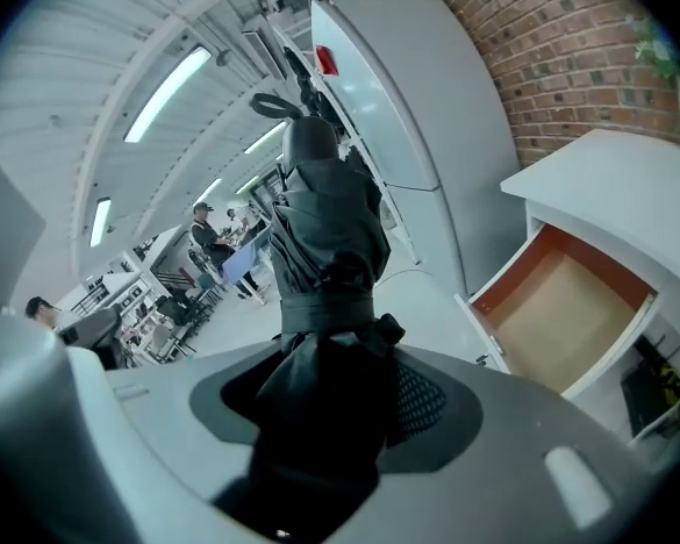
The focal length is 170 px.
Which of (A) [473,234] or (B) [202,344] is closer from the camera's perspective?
(A) [473,234]

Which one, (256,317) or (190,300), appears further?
(190,300)

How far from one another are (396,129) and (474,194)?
0.420 metres

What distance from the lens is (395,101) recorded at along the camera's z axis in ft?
1.358

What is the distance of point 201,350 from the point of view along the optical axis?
97.73 inches

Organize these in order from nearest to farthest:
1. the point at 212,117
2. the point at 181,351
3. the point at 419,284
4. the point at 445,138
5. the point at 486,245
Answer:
1. the point at 445,138
2. the point at 486,245
3. the point at 419,284
4. the point at 212,117
5. the point at 181,351

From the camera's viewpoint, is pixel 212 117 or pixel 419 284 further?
pixel 212 117

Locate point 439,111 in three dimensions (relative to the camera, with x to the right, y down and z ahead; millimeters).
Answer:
(363, -561, 429)

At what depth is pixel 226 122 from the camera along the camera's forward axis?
6.843 ft

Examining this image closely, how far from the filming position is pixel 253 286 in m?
2.697

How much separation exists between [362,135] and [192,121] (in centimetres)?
303.5

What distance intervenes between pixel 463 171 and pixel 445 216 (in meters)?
0.197

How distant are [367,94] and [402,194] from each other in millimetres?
525

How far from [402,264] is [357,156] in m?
0.934

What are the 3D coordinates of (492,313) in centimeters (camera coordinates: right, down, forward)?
(40.8, 11.8, 38.7)

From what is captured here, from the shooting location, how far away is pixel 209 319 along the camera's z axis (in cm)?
351.2

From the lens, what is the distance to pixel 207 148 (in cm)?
258.3

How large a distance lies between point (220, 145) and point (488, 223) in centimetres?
477.4

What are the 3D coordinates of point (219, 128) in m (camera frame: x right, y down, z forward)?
(-2.125, -2.486, 2.115)

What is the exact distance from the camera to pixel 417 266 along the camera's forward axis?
1.344 metres

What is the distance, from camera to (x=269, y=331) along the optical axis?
1.849 meters

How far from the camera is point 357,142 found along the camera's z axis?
0.925 metres

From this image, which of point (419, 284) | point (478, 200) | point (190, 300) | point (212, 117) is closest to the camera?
point (478, 200)
